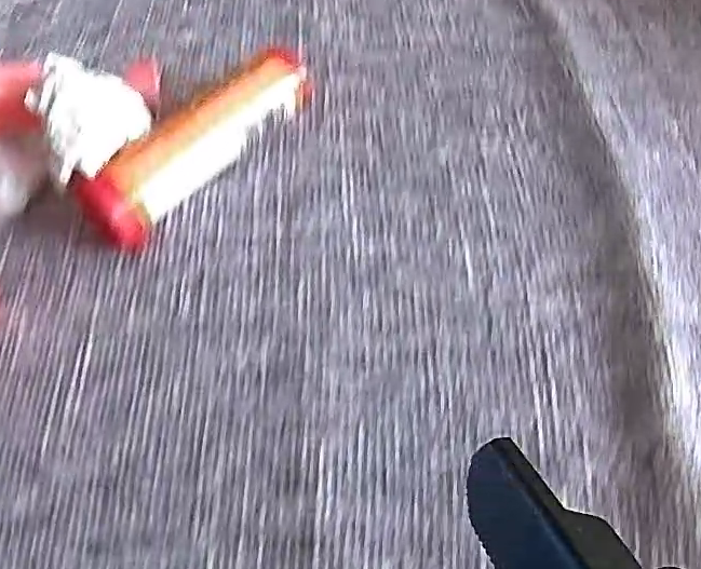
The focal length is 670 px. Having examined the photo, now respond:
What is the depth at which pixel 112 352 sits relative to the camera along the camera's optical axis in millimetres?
203

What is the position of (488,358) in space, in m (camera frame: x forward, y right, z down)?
(0.200, 0.043, 0.022)

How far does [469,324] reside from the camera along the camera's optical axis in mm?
207

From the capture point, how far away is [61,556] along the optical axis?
16.5cm

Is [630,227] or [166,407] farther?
[630,227]

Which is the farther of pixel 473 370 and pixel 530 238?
pixel 530 238

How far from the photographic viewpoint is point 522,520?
0.309ft

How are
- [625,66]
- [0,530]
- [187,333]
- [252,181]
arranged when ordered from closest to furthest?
[0,530] → [187,333] → [252,181] → [625,66]

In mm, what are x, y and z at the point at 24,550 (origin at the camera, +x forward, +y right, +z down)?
(165, -91, 79)

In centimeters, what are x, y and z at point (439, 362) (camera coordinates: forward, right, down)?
(20.0, 2.7, 2.3)

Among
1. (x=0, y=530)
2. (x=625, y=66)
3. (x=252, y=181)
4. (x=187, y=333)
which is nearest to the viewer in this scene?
(x=0, y=530)

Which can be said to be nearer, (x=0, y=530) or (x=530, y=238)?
(x=0, y=530)

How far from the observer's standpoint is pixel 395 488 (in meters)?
0.179

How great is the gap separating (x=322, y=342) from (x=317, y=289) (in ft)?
0.064

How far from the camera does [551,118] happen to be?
0.841 ft

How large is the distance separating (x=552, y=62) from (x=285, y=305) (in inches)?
6.50

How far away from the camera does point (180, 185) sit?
0.223 metres

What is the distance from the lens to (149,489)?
0.178 meters

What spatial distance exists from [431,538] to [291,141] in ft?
0.506

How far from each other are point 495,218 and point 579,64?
101mm

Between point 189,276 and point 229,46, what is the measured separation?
12.7 centimetres

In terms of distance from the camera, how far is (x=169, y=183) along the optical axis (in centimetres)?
21.8

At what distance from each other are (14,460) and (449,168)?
0.181m
